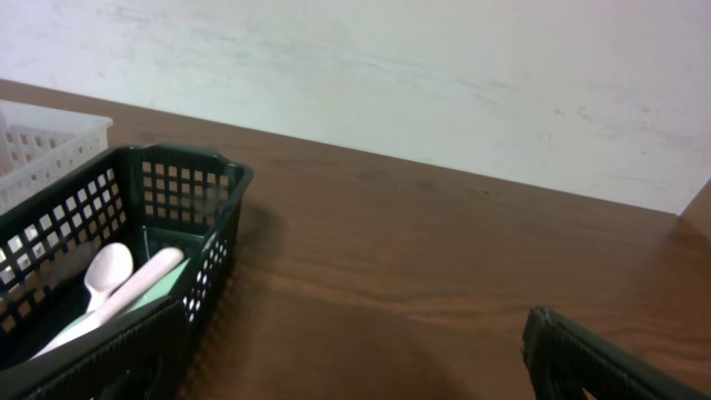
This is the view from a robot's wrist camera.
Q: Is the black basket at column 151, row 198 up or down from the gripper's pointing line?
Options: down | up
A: down
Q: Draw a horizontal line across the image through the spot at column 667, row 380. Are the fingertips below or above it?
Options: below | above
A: above
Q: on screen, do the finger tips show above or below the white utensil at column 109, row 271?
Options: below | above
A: below
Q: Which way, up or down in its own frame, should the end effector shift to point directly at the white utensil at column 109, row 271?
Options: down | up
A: down
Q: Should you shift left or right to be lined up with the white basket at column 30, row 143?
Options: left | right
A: left
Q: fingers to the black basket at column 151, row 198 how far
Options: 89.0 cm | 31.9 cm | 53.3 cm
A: 31.9 cm
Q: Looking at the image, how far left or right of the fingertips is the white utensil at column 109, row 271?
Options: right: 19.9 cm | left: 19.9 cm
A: left: 19.9 cm
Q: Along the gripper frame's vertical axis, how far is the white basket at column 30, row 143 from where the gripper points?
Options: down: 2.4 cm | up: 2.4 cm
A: down: 2.4 cm
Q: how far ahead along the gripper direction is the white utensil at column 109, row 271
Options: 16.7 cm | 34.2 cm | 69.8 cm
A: 16.7 cm
